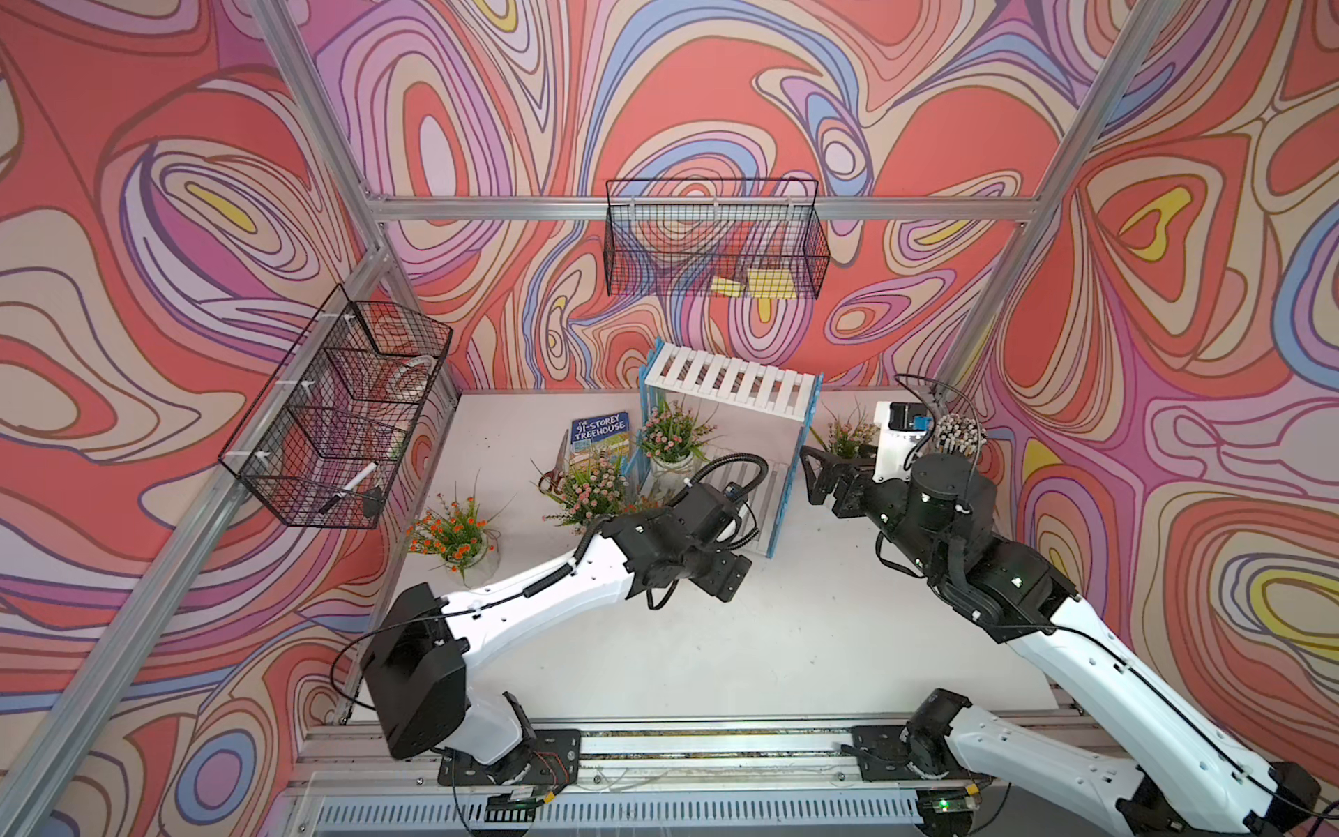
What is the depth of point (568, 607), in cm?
48.6
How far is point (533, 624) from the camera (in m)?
0.47
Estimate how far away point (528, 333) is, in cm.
114.5
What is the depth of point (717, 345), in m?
1.18
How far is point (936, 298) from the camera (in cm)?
109.5
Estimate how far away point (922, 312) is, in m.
1.12
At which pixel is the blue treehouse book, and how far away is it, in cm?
(592, 439), 111.0 cm
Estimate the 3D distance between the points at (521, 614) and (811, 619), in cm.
57.9
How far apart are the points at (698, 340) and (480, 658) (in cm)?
87.2
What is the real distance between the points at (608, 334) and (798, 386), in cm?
48.6
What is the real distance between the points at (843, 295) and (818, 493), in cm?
65.5
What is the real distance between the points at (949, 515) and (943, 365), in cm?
88.6
